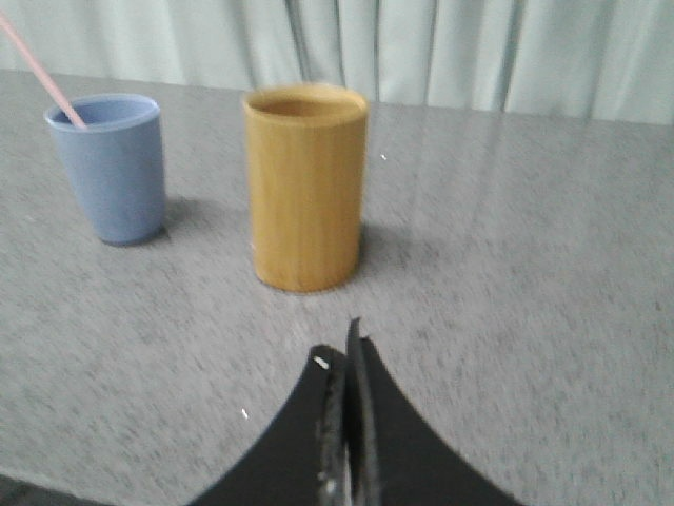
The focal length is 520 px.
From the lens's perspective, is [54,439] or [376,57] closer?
[54,439]

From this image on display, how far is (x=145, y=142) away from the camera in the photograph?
0.387 metres

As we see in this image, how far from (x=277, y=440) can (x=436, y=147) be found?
568 mm

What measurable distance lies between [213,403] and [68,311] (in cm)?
13.8

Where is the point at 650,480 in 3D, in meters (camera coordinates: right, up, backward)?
(0.151, -0.114, -0.248)

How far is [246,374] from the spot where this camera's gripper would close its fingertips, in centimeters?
20.1

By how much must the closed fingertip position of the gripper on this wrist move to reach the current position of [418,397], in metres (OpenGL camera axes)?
(0.044, -0.056, -0.174)

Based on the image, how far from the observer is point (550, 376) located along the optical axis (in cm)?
30.5

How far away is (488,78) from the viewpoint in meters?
0.715

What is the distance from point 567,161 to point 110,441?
52.0 centimetres

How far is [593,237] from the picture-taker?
0.439m

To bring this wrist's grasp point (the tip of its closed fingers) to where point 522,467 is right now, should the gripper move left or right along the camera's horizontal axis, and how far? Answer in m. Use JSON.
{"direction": "right", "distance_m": 0.089}

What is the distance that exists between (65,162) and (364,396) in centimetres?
36.7

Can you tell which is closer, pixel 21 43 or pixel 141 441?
pixel 141 441

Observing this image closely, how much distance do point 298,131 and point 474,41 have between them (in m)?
0.491

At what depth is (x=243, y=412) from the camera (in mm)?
281

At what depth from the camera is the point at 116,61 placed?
2.782 feet

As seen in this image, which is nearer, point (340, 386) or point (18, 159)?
point (340, 386)

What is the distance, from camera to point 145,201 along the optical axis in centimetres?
40.9

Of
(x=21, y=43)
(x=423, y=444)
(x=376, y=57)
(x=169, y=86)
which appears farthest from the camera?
(x=169, y=86)

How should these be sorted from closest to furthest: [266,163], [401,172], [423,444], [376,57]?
[423,444]
[266,163]
[401,172]
[376,57]

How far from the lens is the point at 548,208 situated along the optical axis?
483 millimetres

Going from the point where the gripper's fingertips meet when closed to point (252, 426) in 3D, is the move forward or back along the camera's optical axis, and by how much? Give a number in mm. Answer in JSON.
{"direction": "forward", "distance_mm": 157}

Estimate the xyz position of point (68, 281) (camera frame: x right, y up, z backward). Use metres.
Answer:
(-0.194, -0.030, -0.383)

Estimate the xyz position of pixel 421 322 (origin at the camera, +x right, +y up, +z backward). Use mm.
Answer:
(59, -54, -345)

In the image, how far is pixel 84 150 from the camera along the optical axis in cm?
36.8

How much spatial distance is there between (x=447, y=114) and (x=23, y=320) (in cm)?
56.2
